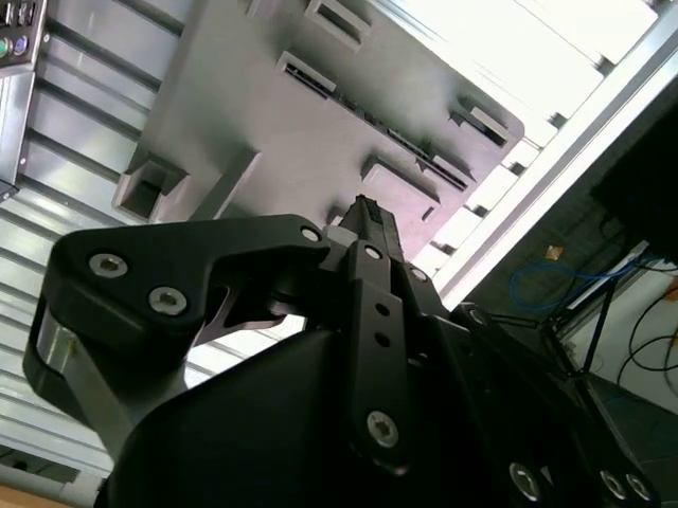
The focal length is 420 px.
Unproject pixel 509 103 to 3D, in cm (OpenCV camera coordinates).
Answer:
(11.2, -9.6, 27.2)

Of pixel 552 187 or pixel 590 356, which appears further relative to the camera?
pixel 590 356

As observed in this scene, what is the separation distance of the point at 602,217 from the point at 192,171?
1226 millimetres

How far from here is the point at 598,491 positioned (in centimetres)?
7.7

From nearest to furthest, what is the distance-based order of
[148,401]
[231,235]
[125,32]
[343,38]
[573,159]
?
[148,401]
[231,235]
[343,38]
[125,32]
[573,159]

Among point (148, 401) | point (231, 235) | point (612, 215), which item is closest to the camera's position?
point (148, 401)

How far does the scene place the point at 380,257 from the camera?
0.421ft

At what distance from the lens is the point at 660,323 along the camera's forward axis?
120.8 centimetres

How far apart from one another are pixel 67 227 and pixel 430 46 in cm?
30.6

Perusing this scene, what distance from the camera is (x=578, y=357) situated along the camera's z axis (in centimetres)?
126.8

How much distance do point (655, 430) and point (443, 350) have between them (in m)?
1.90

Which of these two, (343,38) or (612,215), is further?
(612,215)

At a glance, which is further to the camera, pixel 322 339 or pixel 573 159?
pixel 573 159

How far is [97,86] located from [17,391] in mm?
353

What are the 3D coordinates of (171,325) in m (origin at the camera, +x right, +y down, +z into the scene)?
(-0.028, 0.013, 0.071)

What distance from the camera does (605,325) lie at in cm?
122.2

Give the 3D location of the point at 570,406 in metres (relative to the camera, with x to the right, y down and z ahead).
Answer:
(0.056, 0.038, 0.100)

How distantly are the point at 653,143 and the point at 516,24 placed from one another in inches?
42.21

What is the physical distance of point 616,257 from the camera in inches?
49.16

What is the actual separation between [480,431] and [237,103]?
25.4 cm

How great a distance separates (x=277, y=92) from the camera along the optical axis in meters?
0.27

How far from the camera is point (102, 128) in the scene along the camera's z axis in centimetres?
29.2

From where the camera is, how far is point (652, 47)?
0.25 meters
